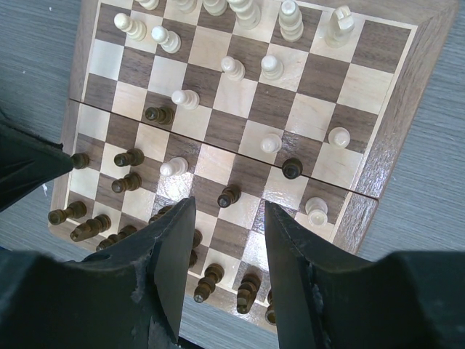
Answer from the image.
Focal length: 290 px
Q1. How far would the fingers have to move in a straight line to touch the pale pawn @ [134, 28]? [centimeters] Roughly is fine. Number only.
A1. 17

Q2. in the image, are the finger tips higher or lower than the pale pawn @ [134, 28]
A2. lower

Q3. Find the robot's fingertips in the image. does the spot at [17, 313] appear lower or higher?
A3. lower

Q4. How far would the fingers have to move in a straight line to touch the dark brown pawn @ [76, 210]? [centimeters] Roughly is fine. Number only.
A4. 19

